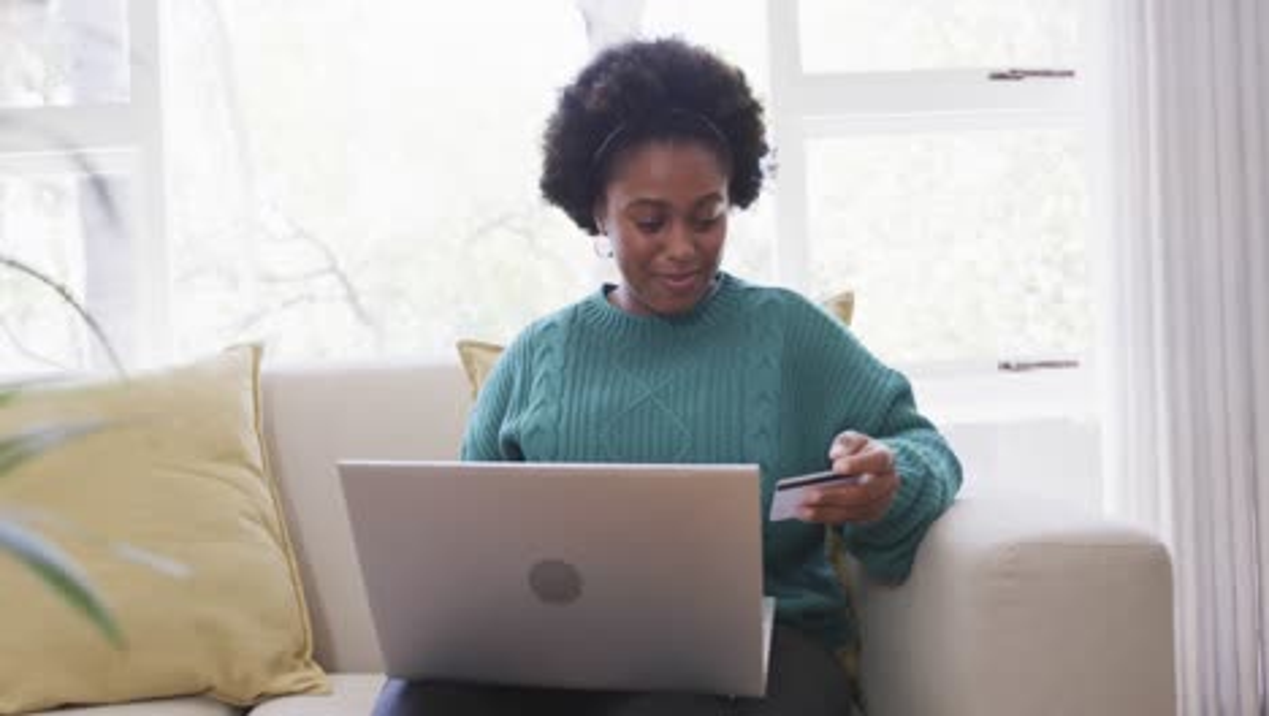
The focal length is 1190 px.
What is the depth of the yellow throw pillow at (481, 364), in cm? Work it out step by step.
Edge pixels: (472, 339), (473, 398)
Actual size ≈ 8.3 cm
Apparent size = sqrt((473 - 472)^2 + (398 - 339)^2) = 59 px
Depth = focal length * actual size / apparent size = 1190 * 8.3 / 59 = 167.4 cm
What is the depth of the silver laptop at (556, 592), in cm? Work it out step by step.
Edge pixels: (360, 573), (761, 578)
Actual size ≈ 35.9 cm
Apparent size = sqrt((761 - 360)^2 + (578 - 573)^2) = 401 px
Depth = focal length * actual size / apparent size = 1190 * 35.9 / 401 = 106.5 cm
